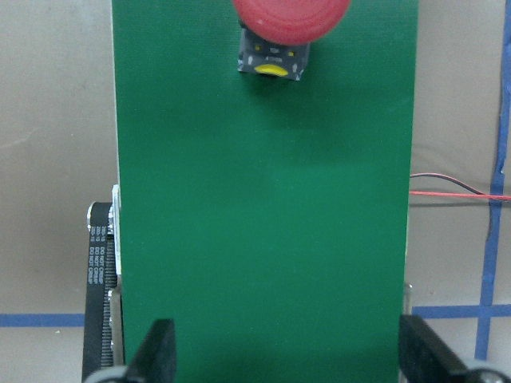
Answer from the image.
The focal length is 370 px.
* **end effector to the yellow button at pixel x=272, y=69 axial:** 1.5 centimeters
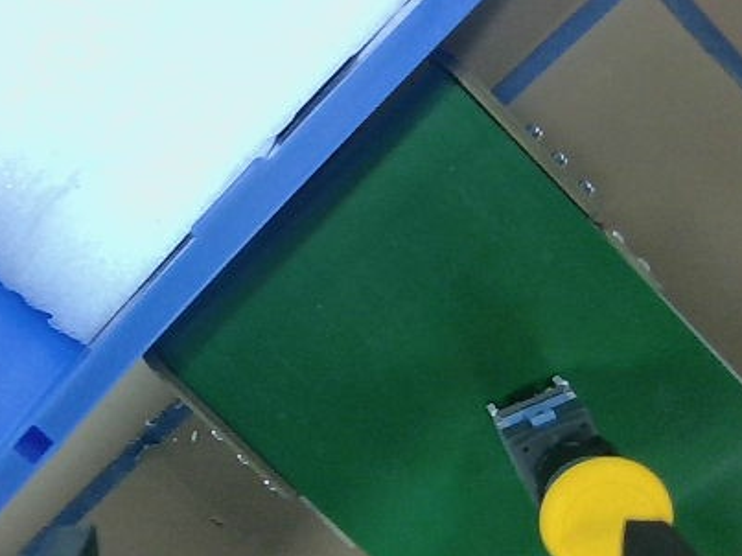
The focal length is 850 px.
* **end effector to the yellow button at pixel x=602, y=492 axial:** 7.1 centimeters
